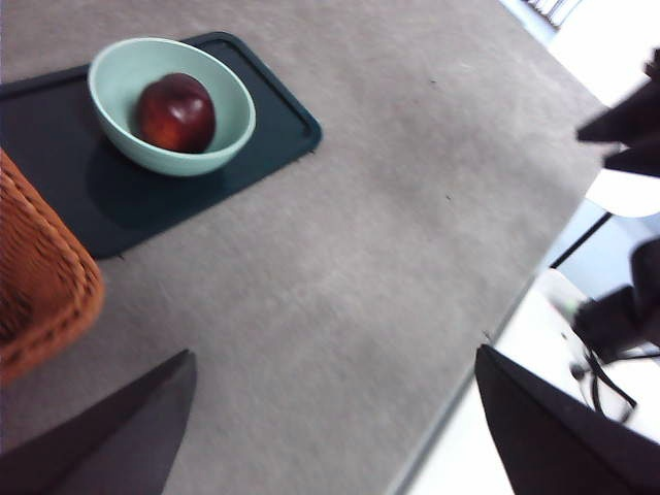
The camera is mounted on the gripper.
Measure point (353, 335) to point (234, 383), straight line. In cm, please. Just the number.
10.7
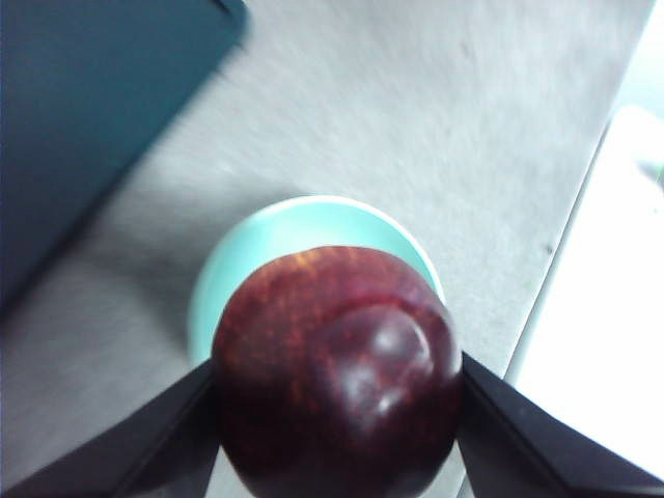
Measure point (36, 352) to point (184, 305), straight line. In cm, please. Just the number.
7.2
